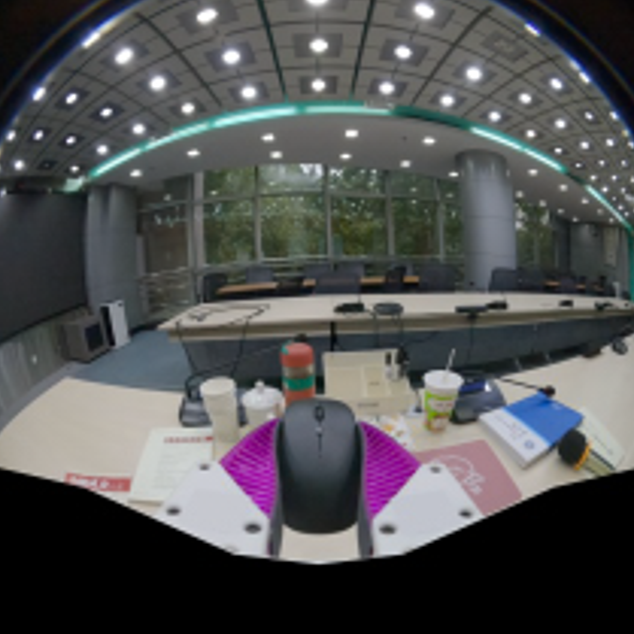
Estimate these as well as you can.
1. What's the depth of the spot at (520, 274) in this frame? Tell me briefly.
About 3.12 m from the camera.
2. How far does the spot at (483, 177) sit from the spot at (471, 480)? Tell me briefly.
I get 4.43 m.
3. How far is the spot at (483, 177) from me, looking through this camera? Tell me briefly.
3.13 m, roughly.
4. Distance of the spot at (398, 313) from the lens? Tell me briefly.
Roughly 1.65 m.
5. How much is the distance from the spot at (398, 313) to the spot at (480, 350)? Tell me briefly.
Best guess: 1.49 m.
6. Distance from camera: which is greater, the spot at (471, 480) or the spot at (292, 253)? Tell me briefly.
The spot at (292, 253) is more distant.
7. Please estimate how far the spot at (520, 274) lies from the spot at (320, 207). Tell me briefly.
My estimate is 3.86 m.
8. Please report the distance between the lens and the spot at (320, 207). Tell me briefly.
Roughly 4.97 m from the viewpoint.
